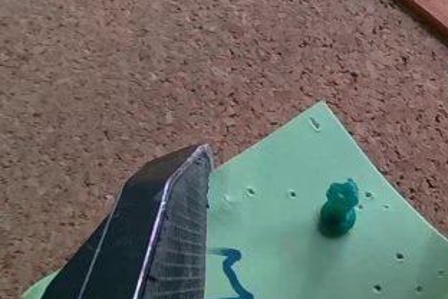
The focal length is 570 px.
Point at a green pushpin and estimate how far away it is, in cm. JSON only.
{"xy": [338, 213], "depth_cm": 11.7}
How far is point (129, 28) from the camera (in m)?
0.147
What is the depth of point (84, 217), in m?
0.123
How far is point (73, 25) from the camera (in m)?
0.148
